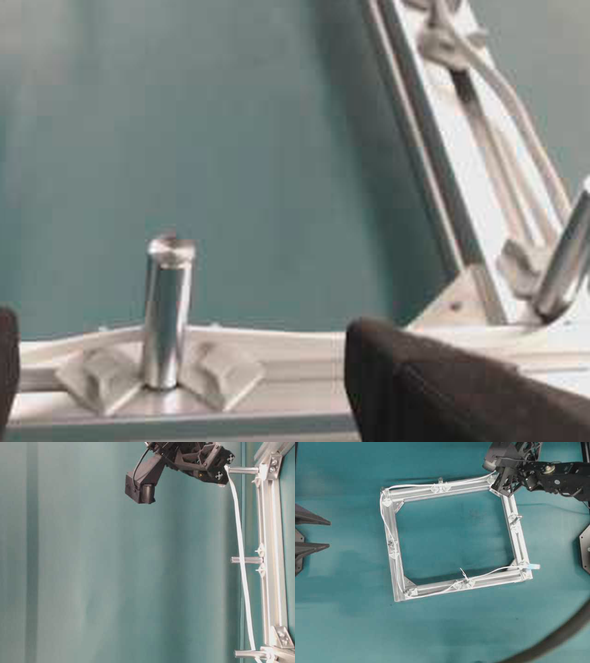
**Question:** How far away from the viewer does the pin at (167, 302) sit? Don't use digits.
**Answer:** Thirty-three centimetres.

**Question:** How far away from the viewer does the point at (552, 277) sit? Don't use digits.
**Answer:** Thirty-nine centimetres.

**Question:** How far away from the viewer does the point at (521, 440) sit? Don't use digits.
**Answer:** Eleven centimetres.

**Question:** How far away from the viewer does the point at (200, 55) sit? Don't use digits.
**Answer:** Fifty-one centimetres.

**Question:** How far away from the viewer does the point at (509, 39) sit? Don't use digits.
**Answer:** Fifty-five centimetres.

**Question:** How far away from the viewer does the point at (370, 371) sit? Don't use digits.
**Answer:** Sixteen centimetres.

